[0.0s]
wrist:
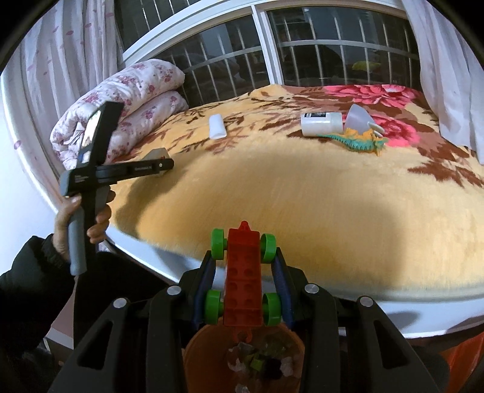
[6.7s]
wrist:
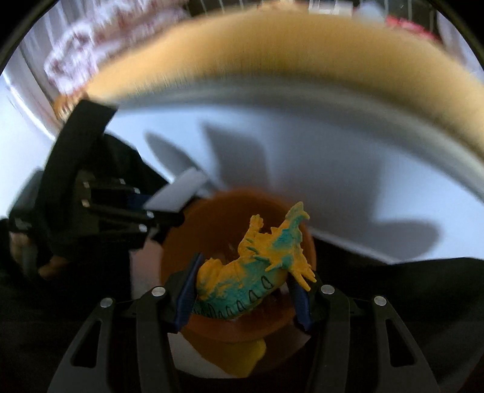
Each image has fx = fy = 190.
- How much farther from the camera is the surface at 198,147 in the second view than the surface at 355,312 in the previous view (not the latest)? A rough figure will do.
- 27 centimeters
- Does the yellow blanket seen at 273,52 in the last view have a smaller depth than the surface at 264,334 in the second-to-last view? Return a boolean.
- True
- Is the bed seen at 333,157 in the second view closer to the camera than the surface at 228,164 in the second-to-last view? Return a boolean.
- True
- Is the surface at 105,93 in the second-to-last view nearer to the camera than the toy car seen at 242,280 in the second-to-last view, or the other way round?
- The toy car seen at 242,280 in the second-to-last view
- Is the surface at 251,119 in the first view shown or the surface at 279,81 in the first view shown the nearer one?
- The surface at 251,119 in the first view shown
